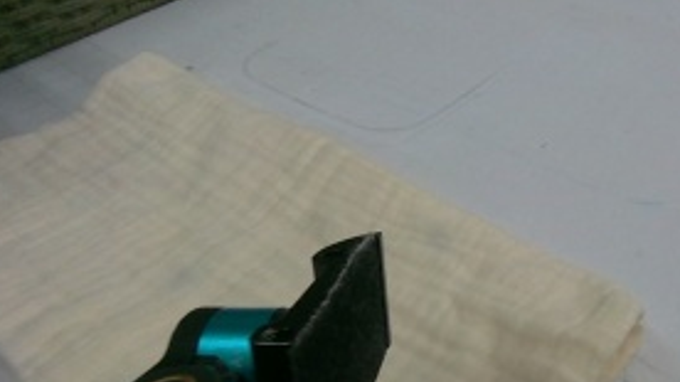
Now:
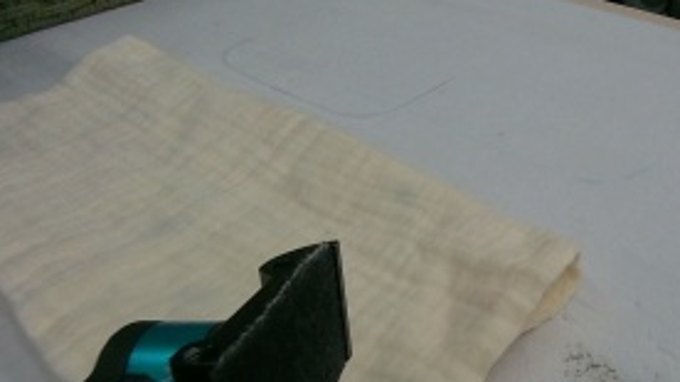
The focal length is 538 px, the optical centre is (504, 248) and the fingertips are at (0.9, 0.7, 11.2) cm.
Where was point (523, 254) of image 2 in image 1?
[576, 316]
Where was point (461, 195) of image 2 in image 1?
[502, 237]
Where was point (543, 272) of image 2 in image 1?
[600, 344]
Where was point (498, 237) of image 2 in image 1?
[546, 292]
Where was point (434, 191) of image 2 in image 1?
[471, 231]
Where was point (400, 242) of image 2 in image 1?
[434, 296]
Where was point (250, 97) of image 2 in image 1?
[269, 117]
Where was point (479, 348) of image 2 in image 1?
out of view
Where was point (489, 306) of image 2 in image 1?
out of view
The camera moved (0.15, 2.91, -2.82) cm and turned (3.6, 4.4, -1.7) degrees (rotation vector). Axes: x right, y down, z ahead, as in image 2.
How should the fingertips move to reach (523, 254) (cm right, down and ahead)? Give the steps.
Same point in image 1: (576, 316)
Lens distortion: small
Corrected for the turn = (576, 316) rotated by (-3.6, -4.4, 1.7) degrees = (532, 352)
Shift in y = 352 - 254 = 98 px
Pixels from centre = 352 - 248 = 104 px
Depth = (focal length * move down - pixels from centre * move ahead) / shift = (538 * 2.91 - 104 * (-2.82)) / 98 = (1565.58 - (-293.28)) / 98 = 1858.86 / 98 = 19.0 cm
Right of the camera = (x - centre x) * depth / focal length = (523 - 504) * 19.0 / 538 = 0.7 cm
Down from the camera = (y - centre y) * depth / focal length = (254 - 248) * 19.0 / 538 = 0.2 cm
From the fingertips = (right, down, depth) - fingertips = (0.7, 0.2, 19.0) - (0.9, 0.7, 11.2) = (-0.2, -0.5, 7.8) cm
Between the fingers? no
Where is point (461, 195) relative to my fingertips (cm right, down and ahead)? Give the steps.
Same point in image 1: (502, 237)
Lens distortion: small
Corrected for the turn = (502, 237) rotated by (-3.6, -4.4, 1.7) degrees = (460, 270)
Shift in y = 270 - 195 = 75 px
Pixels from centre = 270 - 248 = 22 px
Depth = (focal length * move down - pixels from centre * move ahead) / shift = (538 * 2.91 - 22 * (-2.82)) / 75 = (1565.58 - (-62.04)) / 75 = 1627.62 / 75 = 21.7 cm
Right of the camera = (x - centre x) * depth / focal length = (461 - 504) * 21.7 / 538 = -1.7 cm
Down from the camera = (y - centre y) * depth / focal length = (195 - 248) * 21.7 / 538 = -2.1 cm
From the fingertips = (right, down, depth) - fingertips = (-1.7, -2.1, 21.7) - (0.9, 0.7, 11.2) = (-2.6, -2.8, 10.5) cm
Between the fingers? no
